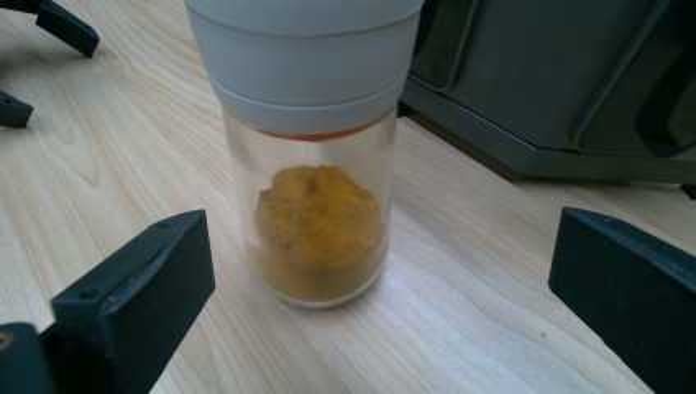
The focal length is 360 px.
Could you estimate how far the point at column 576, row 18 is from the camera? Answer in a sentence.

Looking through the camera, the point at column 576, row 18 is about 5.2 inches away.

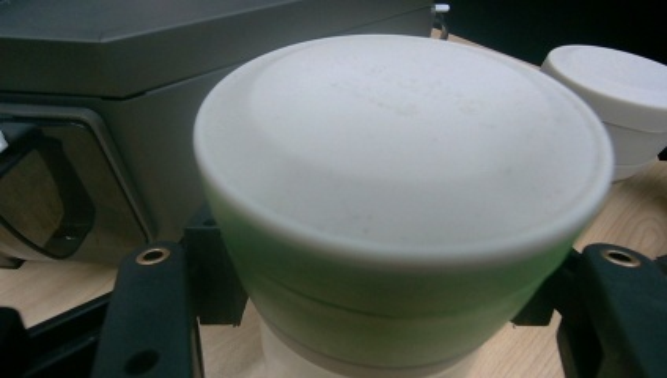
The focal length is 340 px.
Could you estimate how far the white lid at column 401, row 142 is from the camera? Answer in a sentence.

Looking through the camera, the white lid at column 401, row 142 is about 2.4 inches away.

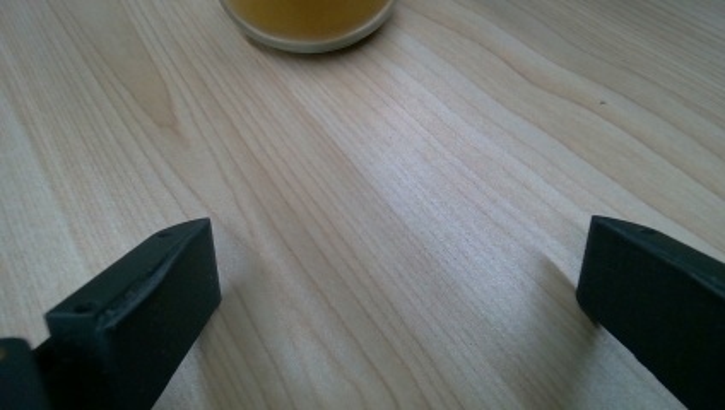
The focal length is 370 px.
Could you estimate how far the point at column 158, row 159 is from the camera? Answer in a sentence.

Looking through the camera, the point at column 158, row 159 is about 1.3 inches away.

